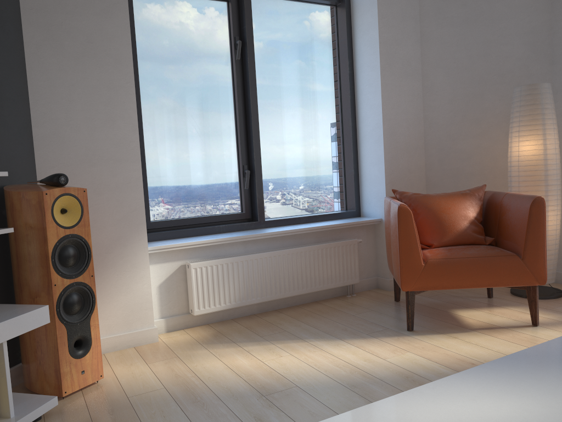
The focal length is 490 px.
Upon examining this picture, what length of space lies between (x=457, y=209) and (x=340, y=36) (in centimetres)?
191

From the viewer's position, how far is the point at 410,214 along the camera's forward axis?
2.93 m

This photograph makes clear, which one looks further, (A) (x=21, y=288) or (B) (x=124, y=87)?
(B) (x=124, y=87)

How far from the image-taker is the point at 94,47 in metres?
2.87

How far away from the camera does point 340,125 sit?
430 cm

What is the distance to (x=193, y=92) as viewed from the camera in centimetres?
365

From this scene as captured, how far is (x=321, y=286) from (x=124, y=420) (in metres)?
1.95

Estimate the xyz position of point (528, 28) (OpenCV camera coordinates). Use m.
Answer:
(1.96, -1.45, 3.87)

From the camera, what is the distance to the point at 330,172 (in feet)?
14.0

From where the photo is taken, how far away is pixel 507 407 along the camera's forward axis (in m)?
1.13

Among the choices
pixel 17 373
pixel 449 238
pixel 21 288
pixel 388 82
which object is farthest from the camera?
pixel 388 82

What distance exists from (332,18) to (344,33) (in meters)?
0.18

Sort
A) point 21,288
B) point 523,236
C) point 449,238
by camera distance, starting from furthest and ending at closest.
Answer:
point 449,238, point 523,236, point 21,288

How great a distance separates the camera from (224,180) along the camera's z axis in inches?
149

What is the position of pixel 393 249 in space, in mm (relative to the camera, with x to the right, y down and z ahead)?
(713, 246, 3091)

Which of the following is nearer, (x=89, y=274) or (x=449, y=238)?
(x=89, y=274)

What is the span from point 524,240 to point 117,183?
2.48 meters

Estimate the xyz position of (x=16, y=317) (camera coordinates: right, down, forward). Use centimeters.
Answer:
(-109, 44, 200)

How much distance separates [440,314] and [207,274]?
162cm

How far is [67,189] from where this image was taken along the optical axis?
235 centimetres

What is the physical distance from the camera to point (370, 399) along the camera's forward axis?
2.15 m

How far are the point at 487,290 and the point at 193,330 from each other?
2173mm
